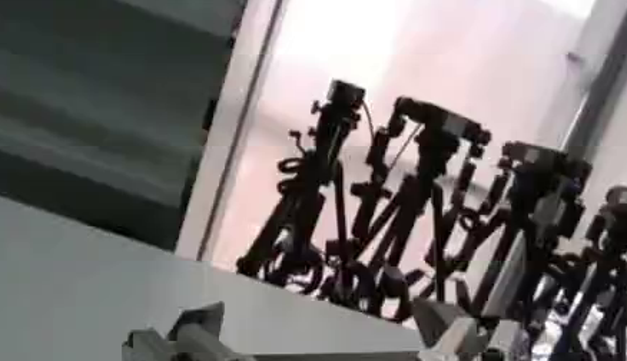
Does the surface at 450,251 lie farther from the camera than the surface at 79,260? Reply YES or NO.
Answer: YES.
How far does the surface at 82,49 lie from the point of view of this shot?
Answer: About 129 centimeters.
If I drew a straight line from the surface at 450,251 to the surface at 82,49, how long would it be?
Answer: About 117 centimeters.
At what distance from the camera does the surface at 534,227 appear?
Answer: About 121 centimeters.
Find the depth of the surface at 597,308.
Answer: About 120 centimeters.
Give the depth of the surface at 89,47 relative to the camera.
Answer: About 129 centimeters.
